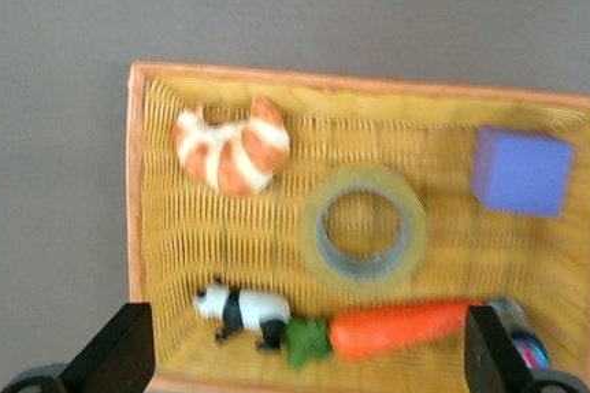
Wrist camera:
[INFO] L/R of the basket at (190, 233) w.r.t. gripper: left
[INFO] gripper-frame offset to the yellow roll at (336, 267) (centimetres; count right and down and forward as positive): 0.4, 7.8, 29.0
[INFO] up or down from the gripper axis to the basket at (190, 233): down
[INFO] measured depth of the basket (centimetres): 50.3
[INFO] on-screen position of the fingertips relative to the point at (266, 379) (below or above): above
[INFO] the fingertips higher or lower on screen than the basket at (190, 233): lower
